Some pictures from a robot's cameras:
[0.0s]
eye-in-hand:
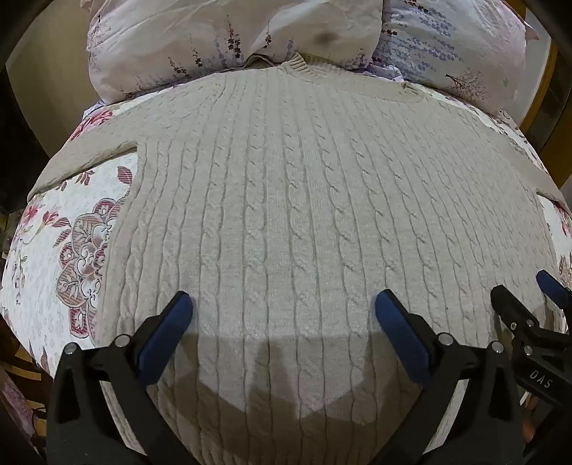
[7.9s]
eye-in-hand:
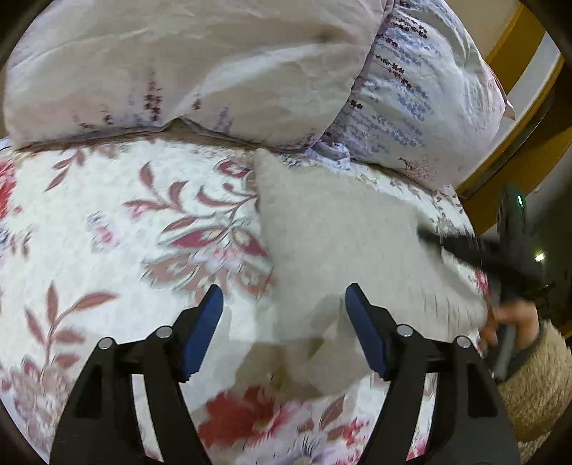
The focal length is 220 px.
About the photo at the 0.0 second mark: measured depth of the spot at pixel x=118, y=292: 100 millimetres
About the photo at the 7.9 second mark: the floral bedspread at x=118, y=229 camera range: 147 millimetres
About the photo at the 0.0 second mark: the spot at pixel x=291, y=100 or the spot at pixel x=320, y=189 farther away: The spot at pixel x=291, y=100
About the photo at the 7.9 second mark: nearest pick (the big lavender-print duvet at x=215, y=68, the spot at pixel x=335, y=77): The big lavender-print duvet at x=215, y=68
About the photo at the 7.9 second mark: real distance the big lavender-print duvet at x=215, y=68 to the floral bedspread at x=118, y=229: 198 millimetres
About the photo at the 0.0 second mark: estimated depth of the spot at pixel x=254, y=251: 115 millimetres
